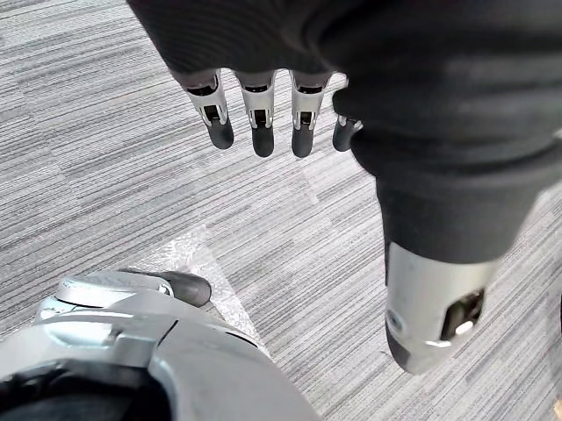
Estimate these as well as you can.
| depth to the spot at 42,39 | 55.6 cm |
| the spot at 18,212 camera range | 49.6 cm |
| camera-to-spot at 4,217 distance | 48.9 cm |
